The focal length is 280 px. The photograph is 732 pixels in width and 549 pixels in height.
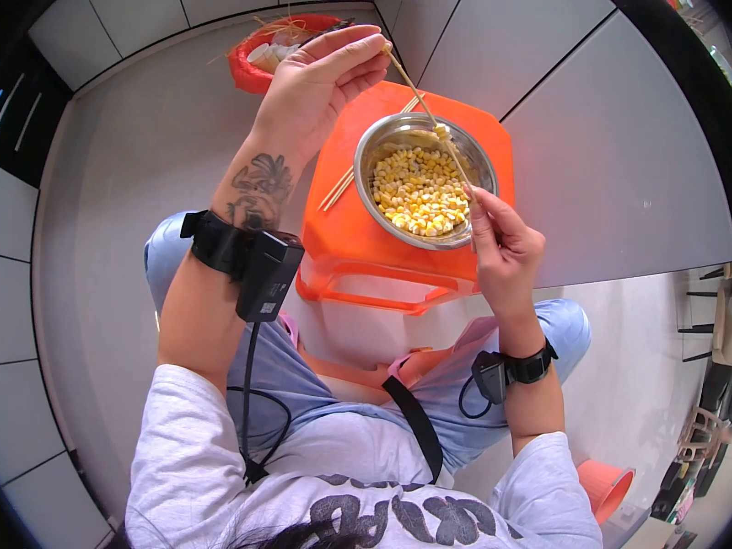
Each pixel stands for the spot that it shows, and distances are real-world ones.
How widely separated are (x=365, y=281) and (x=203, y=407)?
25.15 inches

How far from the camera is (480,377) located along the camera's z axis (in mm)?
276

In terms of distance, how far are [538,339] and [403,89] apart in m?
0.399

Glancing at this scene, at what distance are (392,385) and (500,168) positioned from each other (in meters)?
0.424

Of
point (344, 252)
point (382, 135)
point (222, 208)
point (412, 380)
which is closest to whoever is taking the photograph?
point (222, 208)

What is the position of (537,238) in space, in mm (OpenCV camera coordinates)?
(152, -33, 215)

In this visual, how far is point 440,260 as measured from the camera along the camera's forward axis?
1.111ft

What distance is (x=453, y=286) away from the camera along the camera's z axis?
41.1cm

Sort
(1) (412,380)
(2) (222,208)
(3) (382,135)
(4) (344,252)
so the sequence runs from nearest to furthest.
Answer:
(2) (222,208), (3) (382,135), (4) (344,252), (1) (412,380)

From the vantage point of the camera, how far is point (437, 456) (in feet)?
1.094

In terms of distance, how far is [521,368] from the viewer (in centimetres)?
26.7

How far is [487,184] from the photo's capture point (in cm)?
31.3

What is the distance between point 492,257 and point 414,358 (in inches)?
18.95

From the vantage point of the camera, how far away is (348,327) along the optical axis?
2.579 feet

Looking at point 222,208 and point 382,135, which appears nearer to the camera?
point 222,208

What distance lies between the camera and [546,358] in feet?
0.857

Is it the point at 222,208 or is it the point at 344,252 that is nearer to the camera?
the point at 222,208

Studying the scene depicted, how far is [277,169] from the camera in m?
0.190

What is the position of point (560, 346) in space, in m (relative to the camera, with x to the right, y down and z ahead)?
(0.272, 0.102, 0.317)

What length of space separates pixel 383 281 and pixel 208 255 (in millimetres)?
640

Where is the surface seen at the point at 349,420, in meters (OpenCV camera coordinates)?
(-0.025, 0.207, 0.361)

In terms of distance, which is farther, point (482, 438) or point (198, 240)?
point (482, 438)

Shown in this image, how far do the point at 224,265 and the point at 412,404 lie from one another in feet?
1.197
